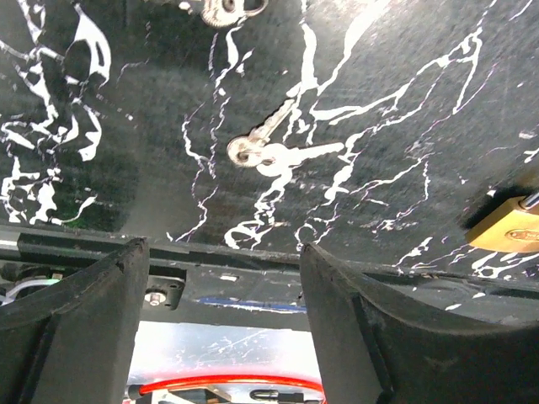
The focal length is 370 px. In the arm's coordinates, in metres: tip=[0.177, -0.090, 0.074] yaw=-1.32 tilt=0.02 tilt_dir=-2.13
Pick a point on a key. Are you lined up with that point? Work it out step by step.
Key: at (246, 146)
Where the gripper would land: (222, 148)
Gap right in the picture ≈ 0.013 m
Gap up in the picture ≈ 0.003 m
Picture right, in the arm's axes = (cos(yaw), sin(yaw)) = (cos(-1.32), sin(-1.32)) = (0.248, -0.969)
Picture up, in the arm's axes = (-sin(yaw), cos(yaw)) = (0.969, 0.248)
Move = gap right × picture right + gap up × picture up = 0.013 × (0.248, -0.969) + 0.003 × (0.969, 0.248) = (0.006, -0.012) m
Target = tip + move = (0.177, -0.090) + (0.006, -0.012) = (0.183, -0.102) m
Distance to move = √(0.006² + (-0.012)²) = 0.013 m
Lined up (within 0.02 m)? 0.013 < 0.02, so yes
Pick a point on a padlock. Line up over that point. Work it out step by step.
Padlock: at (536, 220)
Where the gripper would land: (222, 148)
Gap right in the picture ≈ 0.187 m
Gap up in the picture ≈ -0.044 m
Picture right, in the arm's axes = (cos(yaw), sin(yaw)) = (cos(-1.32), sin(-1.32)) = (0.248, -0.969)
Picture up, in the arm's axes = (-sin(yaw), cos(yaw)) = (0.969, 0.248)
Move = gap right × picture right + gap up × picture up = 0.187 × (0.248, -0.969) + (-0.044) × (0.969, 0.248) = (0.004, -0.192) m
Target = tip + move = (0.177, -0.090) + (0.004, -0.192) = (0.181, -0.282) m
Distance to move = √(0.004² + (-0.192)²) = 0.192 m
Lined up before moving (within 0.02 m)? 0.192 ≥ 0.02, so no
